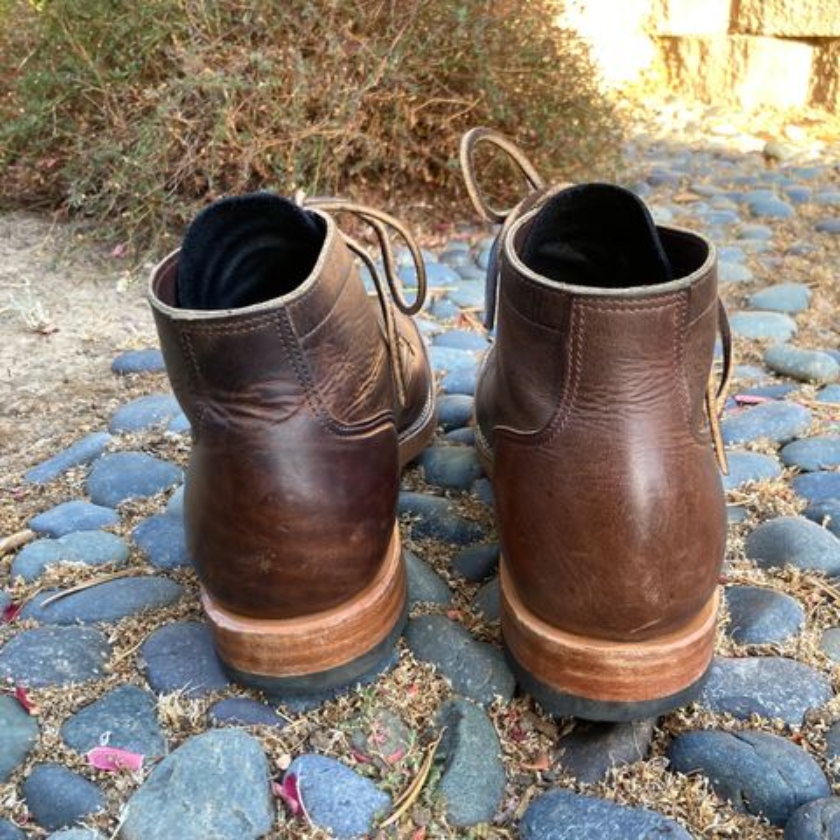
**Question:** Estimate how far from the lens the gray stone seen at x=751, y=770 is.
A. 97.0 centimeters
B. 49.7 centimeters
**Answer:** B

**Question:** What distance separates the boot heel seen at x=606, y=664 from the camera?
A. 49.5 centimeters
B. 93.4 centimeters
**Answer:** A

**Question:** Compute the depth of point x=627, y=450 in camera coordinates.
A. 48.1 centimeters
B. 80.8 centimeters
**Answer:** A

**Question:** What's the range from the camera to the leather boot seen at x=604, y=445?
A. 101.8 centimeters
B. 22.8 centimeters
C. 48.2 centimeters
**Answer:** C

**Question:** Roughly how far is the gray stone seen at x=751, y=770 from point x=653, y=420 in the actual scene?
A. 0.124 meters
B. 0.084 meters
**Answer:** A

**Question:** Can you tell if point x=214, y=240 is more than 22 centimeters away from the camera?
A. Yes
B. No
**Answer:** A

